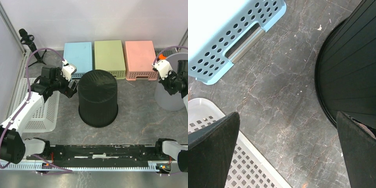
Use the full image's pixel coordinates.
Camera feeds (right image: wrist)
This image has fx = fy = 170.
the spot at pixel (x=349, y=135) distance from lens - 11.5 cm.
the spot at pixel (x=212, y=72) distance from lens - 29.7 cm.
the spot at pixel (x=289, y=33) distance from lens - 30.5 cm.
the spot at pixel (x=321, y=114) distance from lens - 29.5 cm.
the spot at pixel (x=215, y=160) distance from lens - 10.1 cm.
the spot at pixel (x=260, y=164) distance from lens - 29.8 cm.
